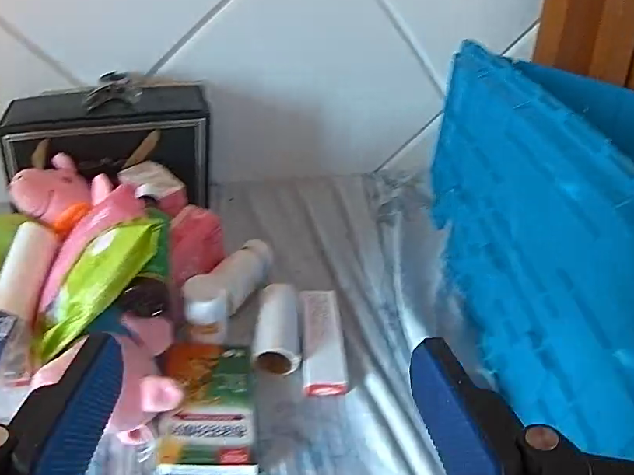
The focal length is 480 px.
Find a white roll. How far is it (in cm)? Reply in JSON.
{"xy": [280, 326], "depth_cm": 48.3}
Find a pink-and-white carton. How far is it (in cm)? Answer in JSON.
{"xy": [324, 344], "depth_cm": 48.5}
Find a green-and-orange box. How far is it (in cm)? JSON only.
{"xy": [214, 410], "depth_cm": 41.2}
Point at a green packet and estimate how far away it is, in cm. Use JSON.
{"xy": [100, 274], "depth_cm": 38.2}
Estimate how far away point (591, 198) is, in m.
0.28
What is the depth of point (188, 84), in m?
0.68
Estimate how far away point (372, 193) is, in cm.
77.8
